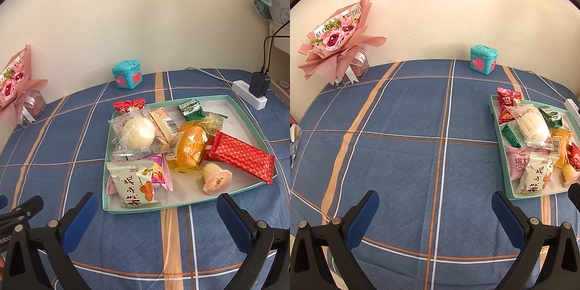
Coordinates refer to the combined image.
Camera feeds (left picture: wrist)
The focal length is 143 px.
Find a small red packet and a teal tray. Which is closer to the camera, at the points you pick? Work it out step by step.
Small red packet: at (130, 105), depth ≈ 30.4 cm
Teal tray: at (244, 114), depth ≈ 26.5 cm
Compare the depths: 26.5 < 30.4
Answer: teal tray
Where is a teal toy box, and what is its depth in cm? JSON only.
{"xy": [128, 75], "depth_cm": 39.6}
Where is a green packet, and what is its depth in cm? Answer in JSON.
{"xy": [190, 107], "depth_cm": 27.1}
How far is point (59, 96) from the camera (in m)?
0.53
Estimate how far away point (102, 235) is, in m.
0.19
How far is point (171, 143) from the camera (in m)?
0.25
